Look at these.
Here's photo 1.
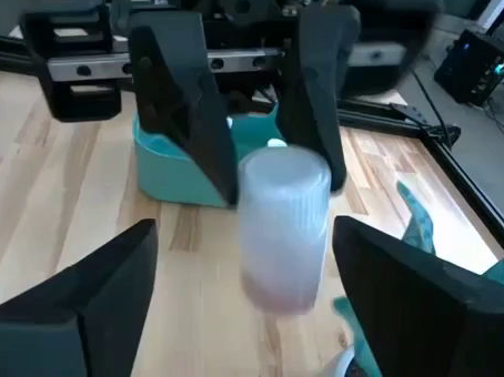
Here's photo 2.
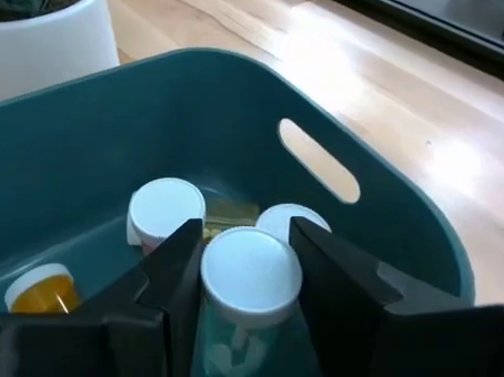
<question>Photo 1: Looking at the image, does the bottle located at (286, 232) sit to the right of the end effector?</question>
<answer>yes</answer>
